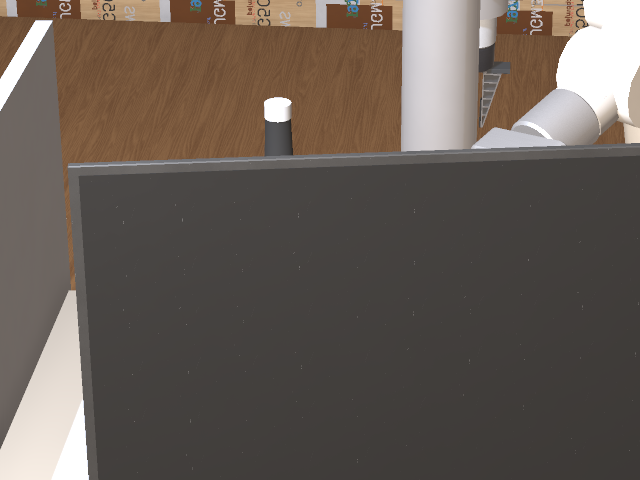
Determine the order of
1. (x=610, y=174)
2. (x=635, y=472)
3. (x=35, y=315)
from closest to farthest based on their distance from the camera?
1. (x=610, y=174)
2. (x=635, y=472)
3. (x=35, y=315)

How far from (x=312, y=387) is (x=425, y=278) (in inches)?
5.84

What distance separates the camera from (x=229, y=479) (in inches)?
80.72

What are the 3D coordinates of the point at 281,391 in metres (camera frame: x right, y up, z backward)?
(-0.035, -0.138, -2.012)

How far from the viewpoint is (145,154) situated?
455.9 cm

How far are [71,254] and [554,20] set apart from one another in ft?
4.938

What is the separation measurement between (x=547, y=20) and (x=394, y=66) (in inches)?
16.02

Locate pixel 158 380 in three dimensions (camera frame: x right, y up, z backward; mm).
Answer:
(-146, -127, -1999)

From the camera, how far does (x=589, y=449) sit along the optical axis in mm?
2061

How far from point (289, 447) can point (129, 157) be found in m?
2.559

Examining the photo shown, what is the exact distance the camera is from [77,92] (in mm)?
4863

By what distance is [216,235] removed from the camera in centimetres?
193.8

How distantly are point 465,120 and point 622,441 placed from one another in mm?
495

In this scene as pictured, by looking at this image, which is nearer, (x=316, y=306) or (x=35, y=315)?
(x=316, y=306)

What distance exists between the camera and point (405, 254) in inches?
77.09

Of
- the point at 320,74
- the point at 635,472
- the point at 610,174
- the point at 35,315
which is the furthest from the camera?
the point at 320,74

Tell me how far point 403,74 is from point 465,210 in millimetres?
506

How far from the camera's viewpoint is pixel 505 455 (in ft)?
6.752

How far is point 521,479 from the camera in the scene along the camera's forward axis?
6.794ft

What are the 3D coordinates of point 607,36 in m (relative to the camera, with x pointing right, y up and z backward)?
(0.295, 0.209, -2.263)

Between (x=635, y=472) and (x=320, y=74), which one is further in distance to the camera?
(x=320, y=74)

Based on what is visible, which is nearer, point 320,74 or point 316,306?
point 316,306

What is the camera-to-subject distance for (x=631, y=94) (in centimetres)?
222.7
